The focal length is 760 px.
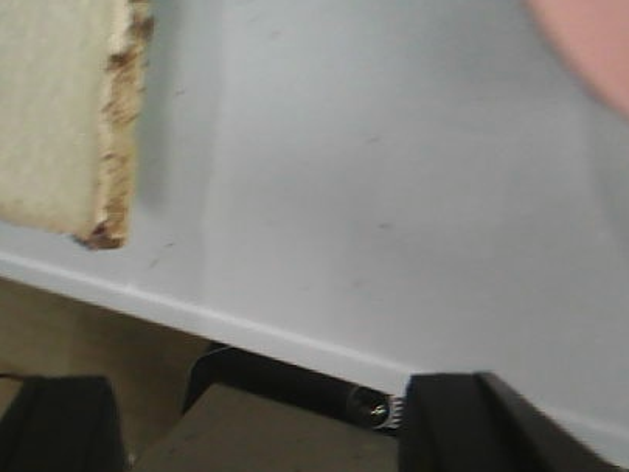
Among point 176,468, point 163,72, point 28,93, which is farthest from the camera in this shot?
point 176,468

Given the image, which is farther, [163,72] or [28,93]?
[163,72]

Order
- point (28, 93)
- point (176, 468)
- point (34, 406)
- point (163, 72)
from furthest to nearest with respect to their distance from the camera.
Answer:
point (176, 468) > point (163, 72) > point (28, 93) > point (34, 406)

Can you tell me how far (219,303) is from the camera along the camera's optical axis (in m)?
0.26

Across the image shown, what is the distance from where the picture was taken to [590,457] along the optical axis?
0.09 m

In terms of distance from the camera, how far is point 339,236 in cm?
24.7

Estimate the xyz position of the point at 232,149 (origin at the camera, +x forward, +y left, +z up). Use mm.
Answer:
(260, 28, 30)

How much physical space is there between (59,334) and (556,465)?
1.27 metres

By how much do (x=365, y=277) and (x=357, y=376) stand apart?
3.2 centimetres

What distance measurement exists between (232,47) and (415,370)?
0.12 m

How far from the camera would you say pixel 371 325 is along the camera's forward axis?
243 mm

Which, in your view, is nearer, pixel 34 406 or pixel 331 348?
pixel 34 406

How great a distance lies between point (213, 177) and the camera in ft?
0.86

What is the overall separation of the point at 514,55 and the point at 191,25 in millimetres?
110

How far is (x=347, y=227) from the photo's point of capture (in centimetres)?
24.6

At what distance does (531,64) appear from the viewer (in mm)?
228

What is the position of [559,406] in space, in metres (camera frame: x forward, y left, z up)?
(0.223, -0.068, -0.047)

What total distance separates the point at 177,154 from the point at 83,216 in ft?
0.16

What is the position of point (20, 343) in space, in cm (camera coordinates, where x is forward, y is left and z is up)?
(129.9, 51.1, -18.9)

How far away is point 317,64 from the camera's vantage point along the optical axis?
0.25 meters

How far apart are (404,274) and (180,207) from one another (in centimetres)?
8.3

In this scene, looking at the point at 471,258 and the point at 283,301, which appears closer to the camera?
the point at 471,258

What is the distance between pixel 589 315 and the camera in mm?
221
